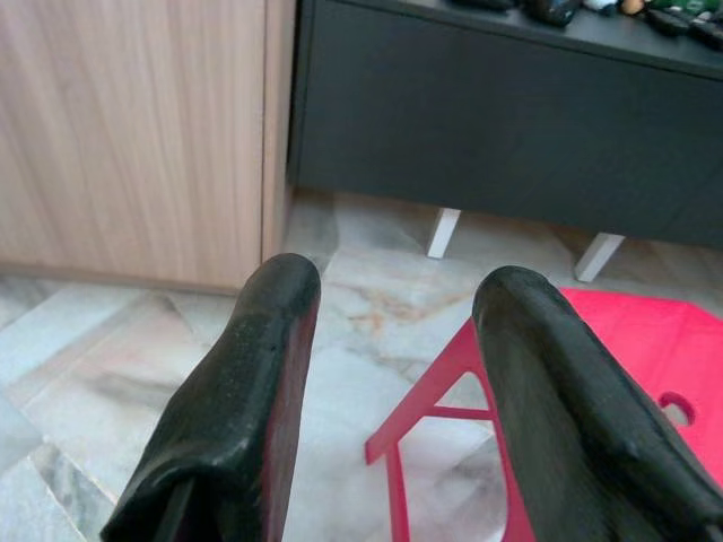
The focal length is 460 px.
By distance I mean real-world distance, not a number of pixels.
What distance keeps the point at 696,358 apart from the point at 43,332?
36.28 inches

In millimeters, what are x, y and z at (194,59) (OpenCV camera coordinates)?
(-193, -242, 528)

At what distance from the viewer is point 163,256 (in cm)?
75.6

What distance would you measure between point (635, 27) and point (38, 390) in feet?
3.78

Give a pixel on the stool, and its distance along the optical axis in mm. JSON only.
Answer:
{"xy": [644, 361], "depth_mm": 386}

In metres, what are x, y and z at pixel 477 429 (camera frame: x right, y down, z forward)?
(0.196, 0.274, 0.784)

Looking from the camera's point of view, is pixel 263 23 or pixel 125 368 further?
pixel 125 368

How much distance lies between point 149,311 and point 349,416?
0.42 m

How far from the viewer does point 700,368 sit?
39.1 centimetres

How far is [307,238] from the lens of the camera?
106.7 cm

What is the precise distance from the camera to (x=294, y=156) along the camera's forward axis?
0.80 meters

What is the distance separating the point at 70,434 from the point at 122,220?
1.064 ft

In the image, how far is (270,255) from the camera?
756 mm

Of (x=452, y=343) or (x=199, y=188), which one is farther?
(x=199, y=188)

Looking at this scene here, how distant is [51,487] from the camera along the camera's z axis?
2.031ft

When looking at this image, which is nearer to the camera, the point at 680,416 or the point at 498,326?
the point at 498,326

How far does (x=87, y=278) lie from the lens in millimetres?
816

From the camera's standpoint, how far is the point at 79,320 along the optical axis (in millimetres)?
812
